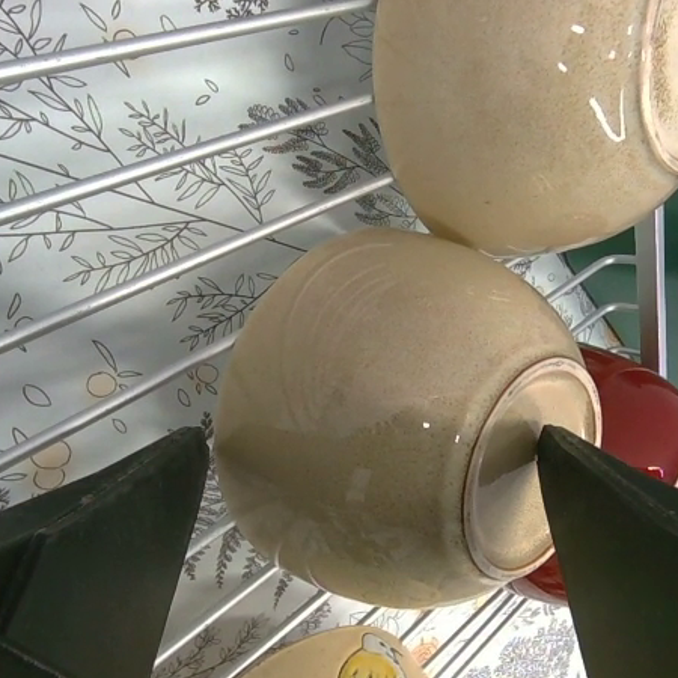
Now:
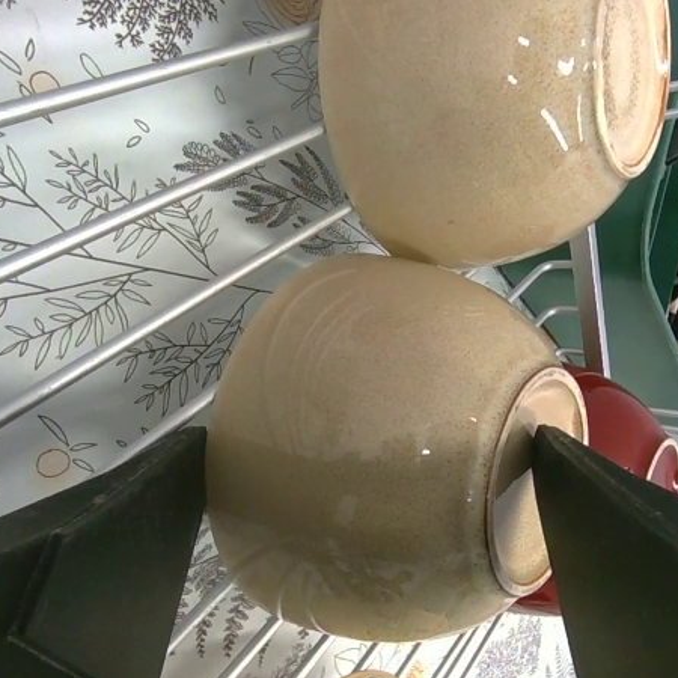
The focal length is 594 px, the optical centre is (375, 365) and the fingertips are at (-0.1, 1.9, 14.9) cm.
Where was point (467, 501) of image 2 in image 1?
[446, 477]
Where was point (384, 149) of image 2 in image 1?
[427, 125]
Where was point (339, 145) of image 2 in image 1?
[386, 117]
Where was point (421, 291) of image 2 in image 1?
[438, 270]
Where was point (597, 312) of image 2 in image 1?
[657, 312]
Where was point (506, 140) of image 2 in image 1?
[544, 122]
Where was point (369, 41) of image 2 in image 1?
[423, 15]
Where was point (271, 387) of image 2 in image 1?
[287, 347]
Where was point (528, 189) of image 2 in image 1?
[564, 174]
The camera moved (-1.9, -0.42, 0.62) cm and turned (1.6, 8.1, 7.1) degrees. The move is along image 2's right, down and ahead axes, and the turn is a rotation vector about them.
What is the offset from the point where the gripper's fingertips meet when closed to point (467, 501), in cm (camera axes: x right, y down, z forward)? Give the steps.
Match in image 1: (446, 477)
Lens distortion: small
With the camera's turn undone = (446, 477) rotated by (-1.6, -8.1, -7.1) degrees = (376, 489)
Disparity in x = 376 - 467 = -91 px
Pixels from centre = 376 - 375 = 1 px
Depth = (focal length * move right - pixels from centre * move ahead) / disparity = (594 * (-1.9) - 1 * 0.62) / (-91) = (-1128.6 - 0.62) / (-91) = -1129.22 / (-91) = 12.4 cm
Right of the camera = (x - centre x) * depth / focal length = (467 - 375) * 12.4 / 594 = 1.9 cm
Down from the camera = (y - centre y) * depth / focal length = (501 - 365) * 12.4 / 594 = 2.8 cm
From the fingertips = (right, down, depth) - fingertips = (1.9, 2.8, 12.4) - (-0.1, 1.9, 14.9) = (2.0, 0.9, -2.5) cm
Between the fingers? maybe
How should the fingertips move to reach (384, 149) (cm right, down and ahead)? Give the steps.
Match in image 1: (427, 125)
Lens distortion: small
With the camera's turn undone = (427, 125) rotated by (-1.6, -8.1, -7.1) degrees = (314, 144)
Disparity in x = 314 - 384 = -70 px
Pixels from centre = 314 - 375 = -61 px
Depth = (focal length * move right - pixels from centre * move ahead) / disparity = (594 * (-1.9) - (-61) * 0.62) / (-70) = (-1128.6 - (-37.82)) / (-70) = -1090.78 / (-70) = 15.6 cm
Right of the camera = (x - centre x) * depth / focal length = (384 - 375) * 15.6 / 594 = 0.2 cm
Down from the camera = (y - centre y) * depth / focal length = (149 - 365) * 15.6 / 594 = -5.7 cm
From the fingertips = (right, down, depth) - fingertips = (0.2, -5.7, 15.6) - (-0.1, 1.9, 14.9) = (0.3, -7.6, 0.7) cm
Between the fingers? no
